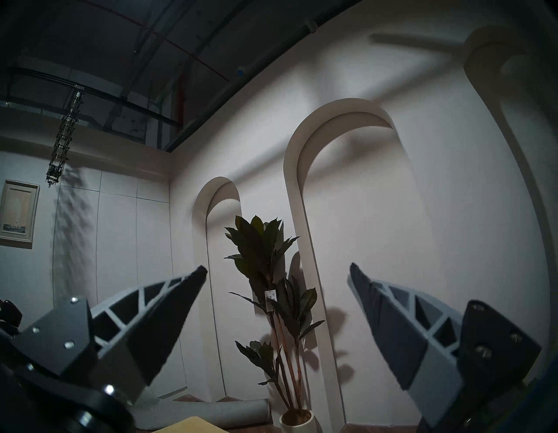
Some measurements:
> Relative to the camera, is the point at column 205, row 13 nearer than the potted plant at column 271, row 287?
no
> Is the point at column 211, row 249 in front of the point at column 338, row 370, as seen from the camera?
no
> I'm wondering how far the point at column 338, row 370 is from the potted plant at column 271, row 287. Measure in cm. A rough figure will do.
approximately 75 cm
> What's the camera depth reading for the point at column 143, row 195? Measure in cm. A rough figure will do.
approximately 236 cm
> Where along the depth axis is the point at column 237, row 26, counting from the camera? Measure in cm. A rough figure will do.
approximately 267 cm
> Between the point at column 94, row 162 and the point at column 276, row 426, which is further from where the shot was taken?
the point at column 94, row 162
